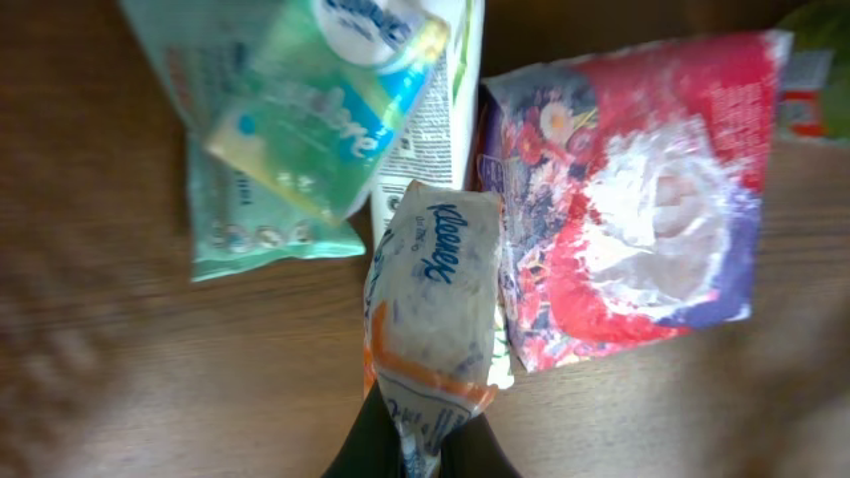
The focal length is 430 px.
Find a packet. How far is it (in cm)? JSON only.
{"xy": [338, 73], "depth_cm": 13.0}
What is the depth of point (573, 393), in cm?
28.0
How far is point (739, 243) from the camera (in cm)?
18.3
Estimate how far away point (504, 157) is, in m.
0.167
